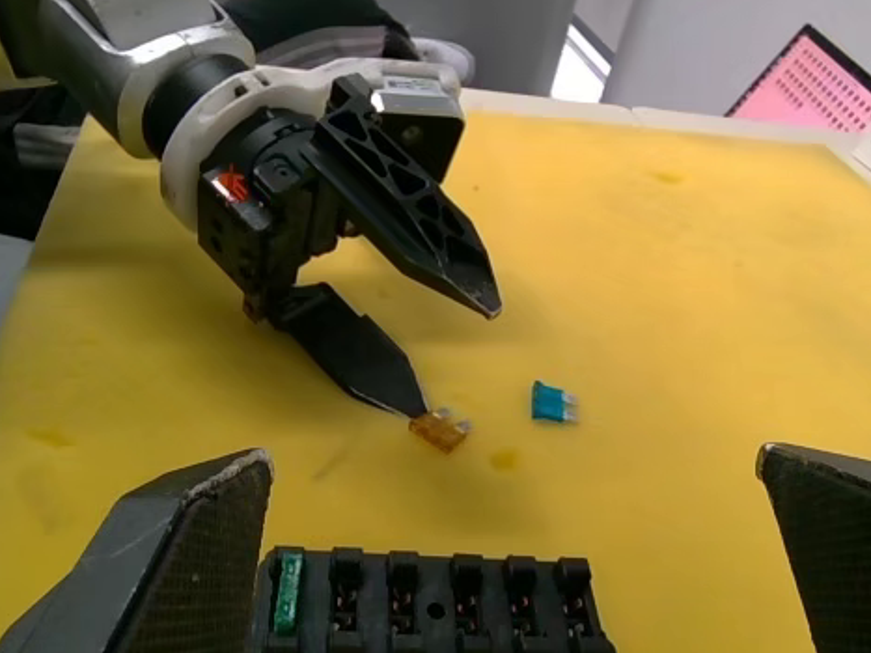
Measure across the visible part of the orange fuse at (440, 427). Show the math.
True size ≈ 1.7 cm
Endpoints: (424, 416), (461, 441)
Size in the image = √((461 − 424)² + (441 − 416)²) = 45 px
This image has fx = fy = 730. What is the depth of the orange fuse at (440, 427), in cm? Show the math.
Depth = focal length × true size ÷ size in the image = 730 × 1.7 ÷ 45 = 27.6 cm
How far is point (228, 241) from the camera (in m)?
0.26
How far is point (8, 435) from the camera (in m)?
0.24
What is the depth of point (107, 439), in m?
0.25
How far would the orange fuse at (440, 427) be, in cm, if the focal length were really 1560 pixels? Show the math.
Depth = focal length × true size ÷ size in the image = 1560 × 1.7 ÷ 45 = 58.9 cm
